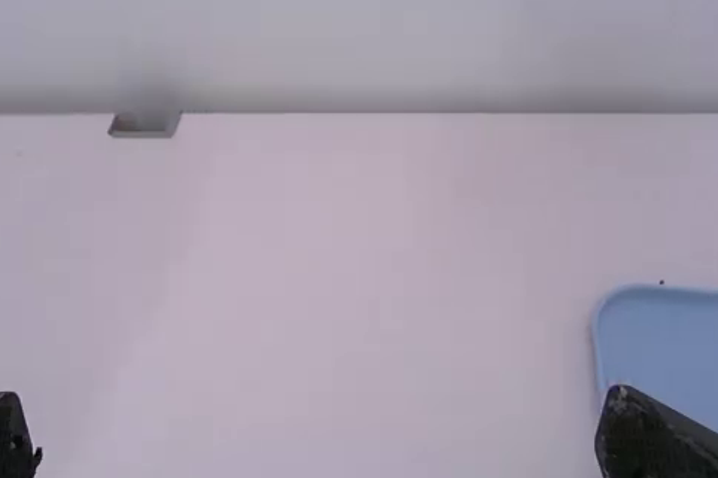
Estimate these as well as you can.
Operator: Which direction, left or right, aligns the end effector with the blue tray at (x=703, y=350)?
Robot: right
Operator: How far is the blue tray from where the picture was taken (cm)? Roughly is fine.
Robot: about 34 cm
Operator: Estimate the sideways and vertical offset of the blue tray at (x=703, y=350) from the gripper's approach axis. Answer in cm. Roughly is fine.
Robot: right: 23 cm, then down: 15 cm
